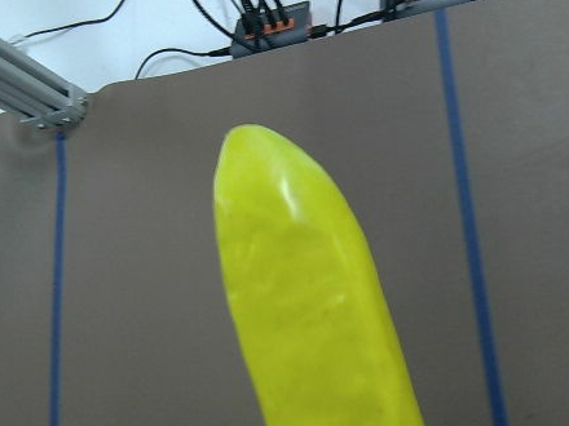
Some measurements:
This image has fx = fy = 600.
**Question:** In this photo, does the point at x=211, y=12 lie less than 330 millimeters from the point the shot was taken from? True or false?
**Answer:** False.

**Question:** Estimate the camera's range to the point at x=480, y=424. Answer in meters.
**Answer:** Around 0.425 meters.

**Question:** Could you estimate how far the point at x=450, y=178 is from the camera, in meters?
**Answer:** Around 0.478 meters.

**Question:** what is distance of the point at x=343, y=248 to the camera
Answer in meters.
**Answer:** Around 0.133 meters.

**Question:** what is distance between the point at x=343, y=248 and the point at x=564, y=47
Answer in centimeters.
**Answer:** Around 42.2 centimeters.

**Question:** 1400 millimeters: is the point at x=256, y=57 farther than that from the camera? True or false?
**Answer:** False.

